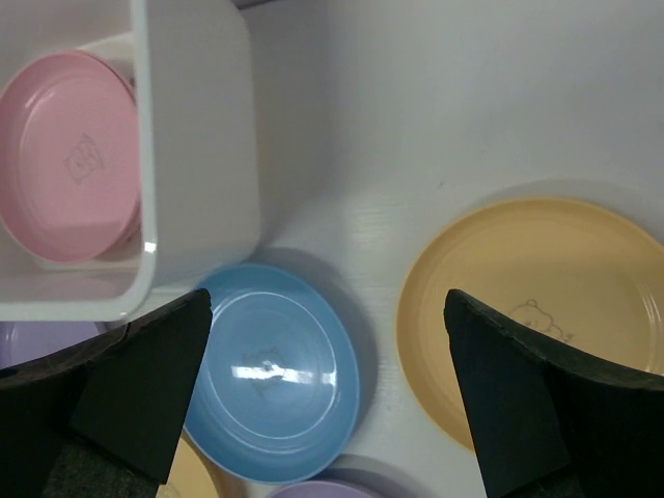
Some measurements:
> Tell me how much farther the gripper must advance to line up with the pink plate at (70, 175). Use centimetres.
The pink plate at (70, 175): 22.1 cm.
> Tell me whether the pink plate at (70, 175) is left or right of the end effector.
Left, judging by the image.
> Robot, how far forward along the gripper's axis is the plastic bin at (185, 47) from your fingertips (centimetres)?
Around 17.6 cm forward.
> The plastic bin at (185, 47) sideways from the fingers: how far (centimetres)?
9.3 cm to the left or so.
